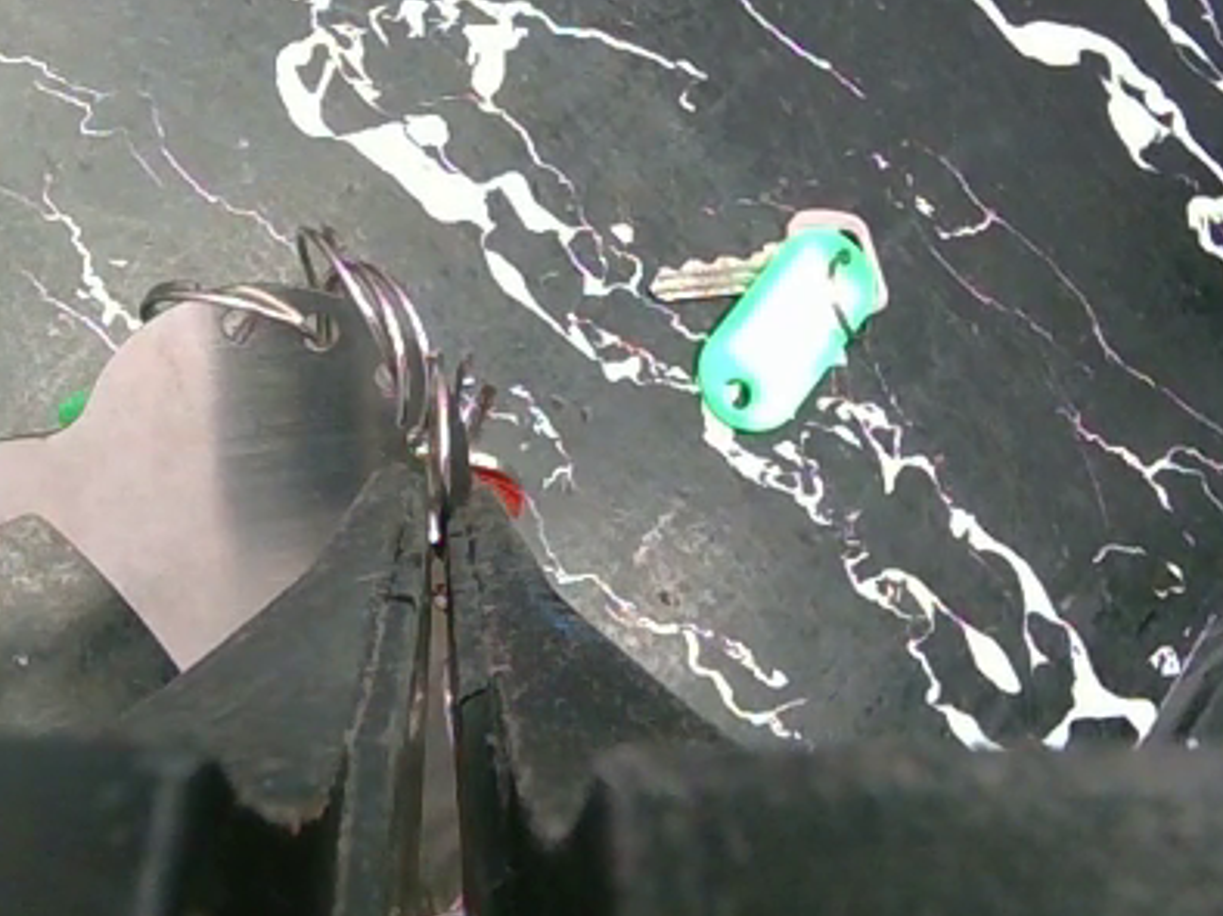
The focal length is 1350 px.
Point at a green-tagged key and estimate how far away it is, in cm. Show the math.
Location: (814, 296)
Edge pixels: (742, 286), (843, 359)
Size in pixels = √((843 - 742)² + (359 - 286)²) = 125 px
True size ≈ 2.5 cm
Distance from the camera = focal length · true size / size in pixels = 1350 · 2.5 / 125 = 27.0 cm
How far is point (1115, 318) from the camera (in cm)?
29.8
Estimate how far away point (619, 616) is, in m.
0.242
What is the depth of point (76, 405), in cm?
22.1
